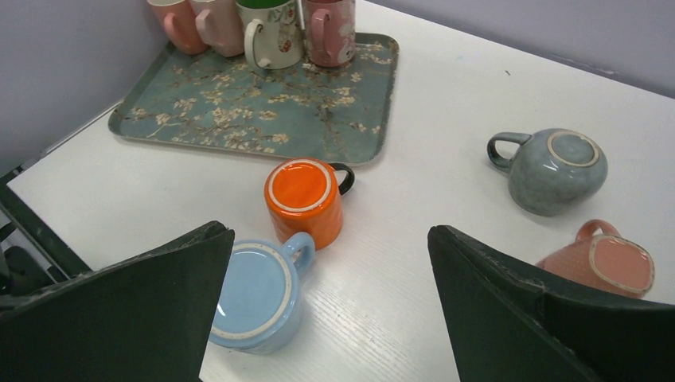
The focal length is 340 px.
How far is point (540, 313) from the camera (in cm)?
7.1
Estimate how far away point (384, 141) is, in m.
0.490
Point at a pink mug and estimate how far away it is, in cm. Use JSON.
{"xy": [603, 262], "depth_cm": 29.2}
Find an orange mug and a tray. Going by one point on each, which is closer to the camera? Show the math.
Orange mug: at (303, 190), depth ≈ 37.6 cm
Tray: at (303, 111), depth ≈ 54.8 cm
Compare the depths: 37.6 < 54.8
Closer to the camera: orange mug
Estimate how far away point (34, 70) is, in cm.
52.4
